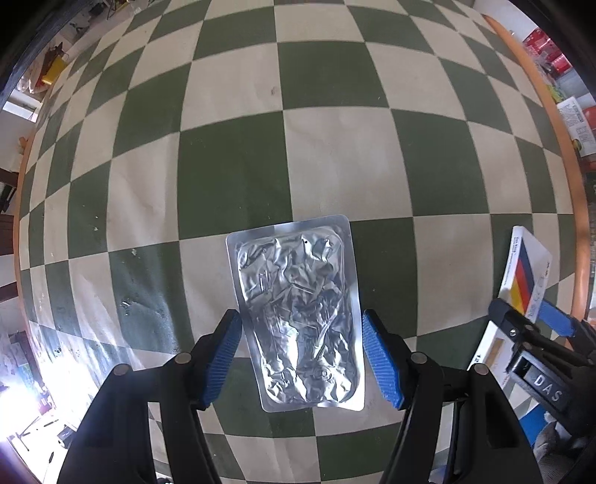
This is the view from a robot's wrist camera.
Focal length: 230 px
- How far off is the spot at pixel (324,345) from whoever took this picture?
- 11.2 centimetres
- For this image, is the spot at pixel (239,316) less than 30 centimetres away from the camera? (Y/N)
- Y
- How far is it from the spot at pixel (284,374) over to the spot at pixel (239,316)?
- 4.1 centimetres
